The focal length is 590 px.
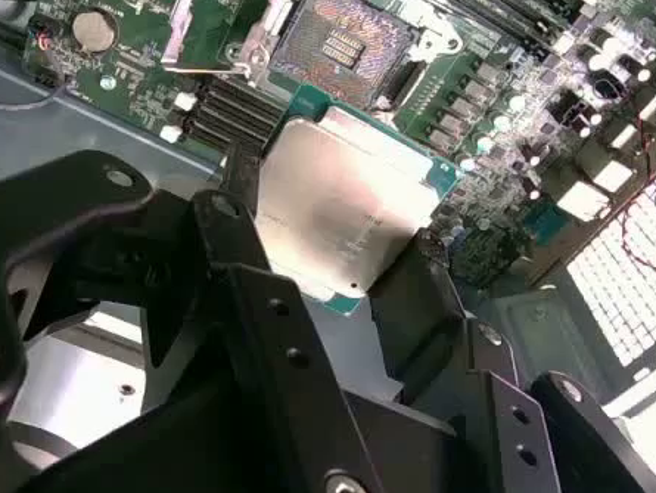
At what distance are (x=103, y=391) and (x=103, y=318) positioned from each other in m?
0.230

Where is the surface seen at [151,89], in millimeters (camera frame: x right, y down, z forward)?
(-94, -83, 304)

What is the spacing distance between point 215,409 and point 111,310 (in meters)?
0.136

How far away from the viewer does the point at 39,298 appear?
0.094m

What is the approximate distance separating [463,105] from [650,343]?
0.143m

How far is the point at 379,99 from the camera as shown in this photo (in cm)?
30.9

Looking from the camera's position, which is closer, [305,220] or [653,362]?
[305,220]

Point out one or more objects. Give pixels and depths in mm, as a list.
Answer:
- cpu (345, 210): 147 mm

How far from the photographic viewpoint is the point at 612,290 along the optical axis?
11.69 inches

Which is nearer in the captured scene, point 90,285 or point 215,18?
point 90,285

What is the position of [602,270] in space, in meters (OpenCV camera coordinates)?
(0.141, 0.013, 0.309)

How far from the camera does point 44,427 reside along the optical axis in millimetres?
353

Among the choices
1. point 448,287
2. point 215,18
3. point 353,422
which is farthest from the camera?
point 215,18

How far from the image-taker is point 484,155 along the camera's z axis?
13.07 inches

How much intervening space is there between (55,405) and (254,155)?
0.299m

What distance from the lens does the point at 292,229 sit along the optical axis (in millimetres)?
150

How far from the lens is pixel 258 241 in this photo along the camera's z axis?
0.106 meters

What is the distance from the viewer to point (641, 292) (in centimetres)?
28.2
